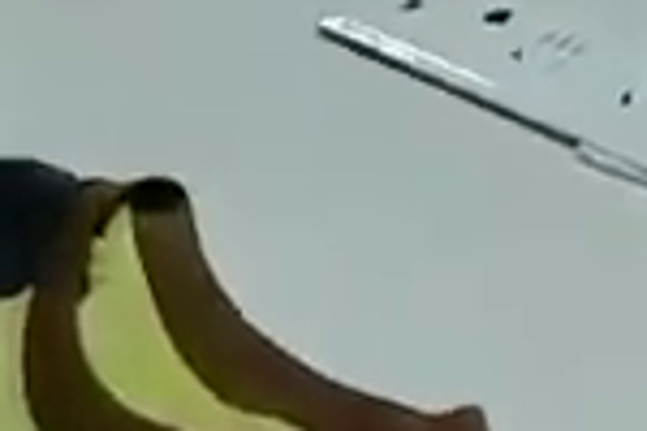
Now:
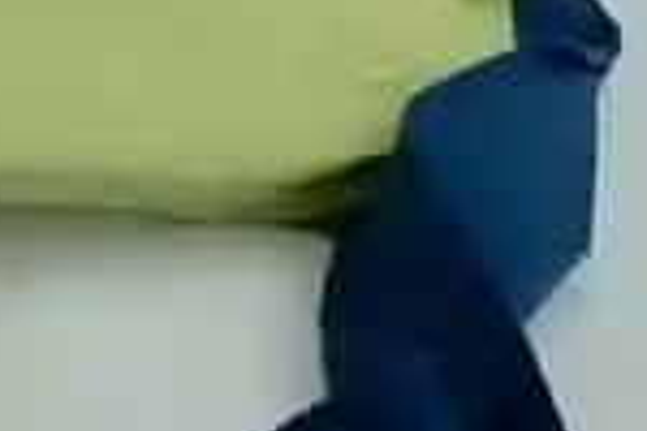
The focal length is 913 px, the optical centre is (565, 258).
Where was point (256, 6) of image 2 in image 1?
out of view
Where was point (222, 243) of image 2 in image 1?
out of view
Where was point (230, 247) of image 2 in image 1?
out of view
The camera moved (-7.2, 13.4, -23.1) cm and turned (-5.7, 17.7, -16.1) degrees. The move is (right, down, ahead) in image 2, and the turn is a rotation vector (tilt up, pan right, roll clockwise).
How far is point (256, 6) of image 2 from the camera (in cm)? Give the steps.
In image 1: out of view, so can't triangulate
Estimated depth: about 30.1 cm
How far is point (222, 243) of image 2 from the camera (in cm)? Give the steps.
In image 1: out of view, so can't triangulate
Estimated depth: about 23.5 cm
